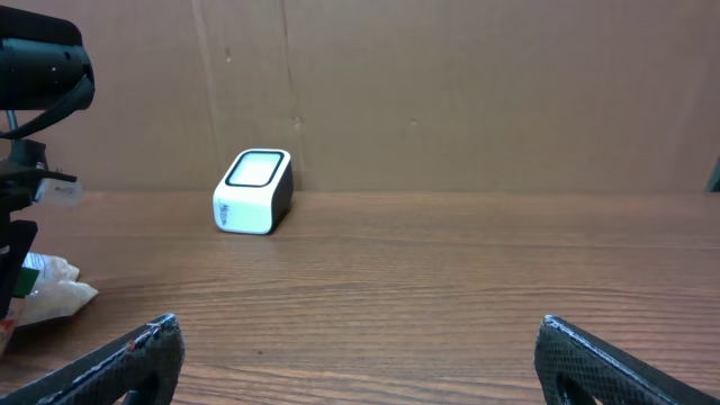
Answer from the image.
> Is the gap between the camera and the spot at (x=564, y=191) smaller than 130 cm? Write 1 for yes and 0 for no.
1
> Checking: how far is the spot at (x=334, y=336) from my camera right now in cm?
33.8 cm
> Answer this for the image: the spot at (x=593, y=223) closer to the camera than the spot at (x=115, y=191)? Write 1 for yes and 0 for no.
1
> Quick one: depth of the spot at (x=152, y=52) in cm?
59.1 cm
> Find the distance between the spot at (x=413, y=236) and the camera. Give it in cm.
49.8 cm
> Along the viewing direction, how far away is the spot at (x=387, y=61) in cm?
56.0 cm
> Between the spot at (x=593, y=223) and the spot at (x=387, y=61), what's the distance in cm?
38.2 cm
